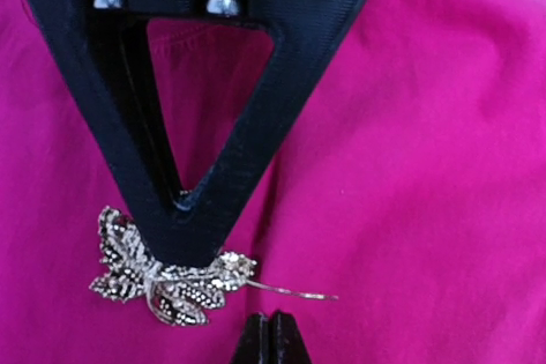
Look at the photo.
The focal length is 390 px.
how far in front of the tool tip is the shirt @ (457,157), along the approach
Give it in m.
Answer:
0.03
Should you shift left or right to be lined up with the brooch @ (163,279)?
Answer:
left
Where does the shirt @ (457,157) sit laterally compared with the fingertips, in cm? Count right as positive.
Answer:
6
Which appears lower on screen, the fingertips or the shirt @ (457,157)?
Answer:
the fingertips
